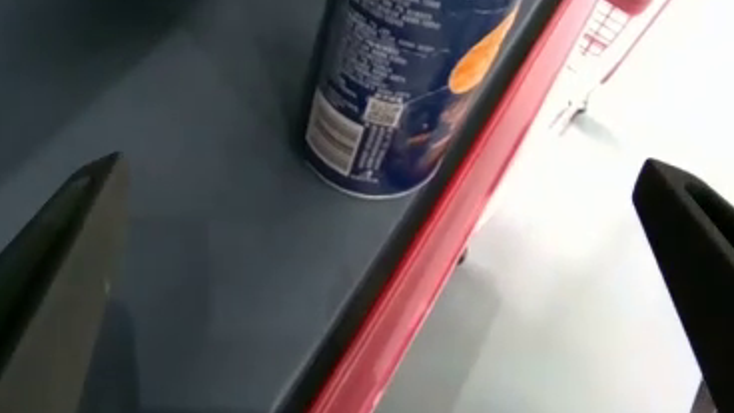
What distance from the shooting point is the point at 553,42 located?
1.188 ft

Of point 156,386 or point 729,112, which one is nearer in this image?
point 156,386

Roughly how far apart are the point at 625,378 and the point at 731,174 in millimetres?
598

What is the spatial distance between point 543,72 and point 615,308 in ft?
3.833

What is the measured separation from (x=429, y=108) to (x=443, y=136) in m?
0.028

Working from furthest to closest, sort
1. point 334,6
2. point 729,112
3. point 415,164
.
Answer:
point 729,112 → point 415,164 → point 334,6

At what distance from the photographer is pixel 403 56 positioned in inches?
8.18

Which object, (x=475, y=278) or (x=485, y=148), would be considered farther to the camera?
(x=475, y=278)

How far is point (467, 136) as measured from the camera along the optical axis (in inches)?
12.23

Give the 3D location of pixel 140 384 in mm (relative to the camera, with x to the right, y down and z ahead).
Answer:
(-78, 61, 222)

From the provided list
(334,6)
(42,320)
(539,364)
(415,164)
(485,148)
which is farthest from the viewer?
(539,364)

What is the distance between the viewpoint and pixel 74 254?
0.312ft

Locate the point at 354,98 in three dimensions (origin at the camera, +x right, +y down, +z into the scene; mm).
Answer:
(-5, -37, 231)

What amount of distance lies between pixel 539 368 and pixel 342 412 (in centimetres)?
113.7

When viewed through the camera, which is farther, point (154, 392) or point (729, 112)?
point (729, 112)

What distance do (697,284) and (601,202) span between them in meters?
1.511

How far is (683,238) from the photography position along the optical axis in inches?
4.45

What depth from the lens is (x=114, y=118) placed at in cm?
27.4

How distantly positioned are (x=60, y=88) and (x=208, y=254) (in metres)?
0.102

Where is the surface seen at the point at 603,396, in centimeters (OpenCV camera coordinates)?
(46.3, 37.3, 130.6)

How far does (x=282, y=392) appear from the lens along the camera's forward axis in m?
0.229

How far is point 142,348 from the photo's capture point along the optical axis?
22.8 centimetres

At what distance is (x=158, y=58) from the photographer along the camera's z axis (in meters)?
0.294
